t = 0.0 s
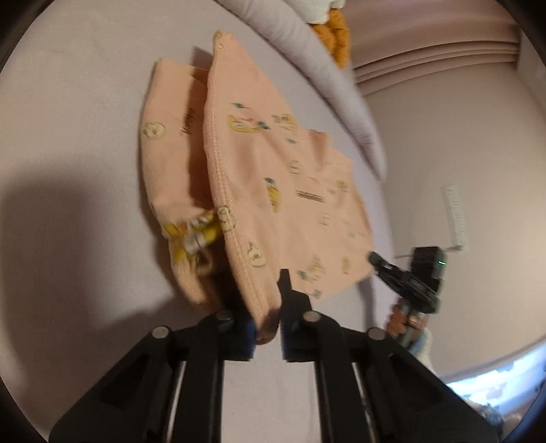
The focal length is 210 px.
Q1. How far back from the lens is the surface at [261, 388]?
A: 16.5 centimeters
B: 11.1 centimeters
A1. B

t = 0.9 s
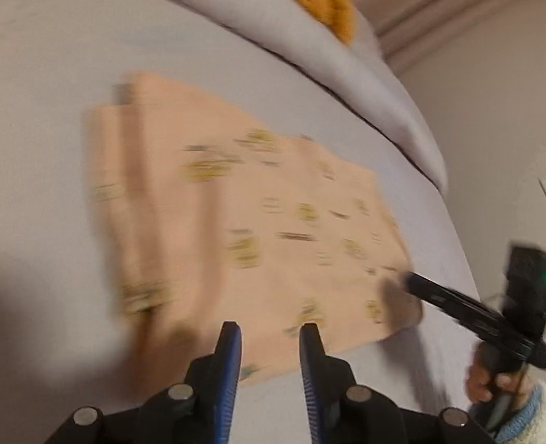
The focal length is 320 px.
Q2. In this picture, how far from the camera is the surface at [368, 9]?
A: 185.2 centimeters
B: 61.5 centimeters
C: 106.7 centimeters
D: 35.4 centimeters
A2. C

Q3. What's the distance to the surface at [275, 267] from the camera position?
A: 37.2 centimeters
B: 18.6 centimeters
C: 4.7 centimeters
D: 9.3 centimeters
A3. B

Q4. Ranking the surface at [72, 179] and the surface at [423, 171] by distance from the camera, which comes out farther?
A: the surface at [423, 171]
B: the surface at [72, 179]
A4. A

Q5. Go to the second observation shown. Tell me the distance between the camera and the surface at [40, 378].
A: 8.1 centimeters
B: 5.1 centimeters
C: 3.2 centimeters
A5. A

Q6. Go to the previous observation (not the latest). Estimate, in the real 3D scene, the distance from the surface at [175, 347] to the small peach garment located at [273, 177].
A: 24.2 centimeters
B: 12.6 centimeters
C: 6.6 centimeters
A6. B

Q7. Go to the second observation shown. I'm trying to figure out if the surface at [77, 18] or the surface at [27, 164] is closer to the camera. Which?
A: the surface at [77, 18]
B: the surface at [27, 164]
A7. B

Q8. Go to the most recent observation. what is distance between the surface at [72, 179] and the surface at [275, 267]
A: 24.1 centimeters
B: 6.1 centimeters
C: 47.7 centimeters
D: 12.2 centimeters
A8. D

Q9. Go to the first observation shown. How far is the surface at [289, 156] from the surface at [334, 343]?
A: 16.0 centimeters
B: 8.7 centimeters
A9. A

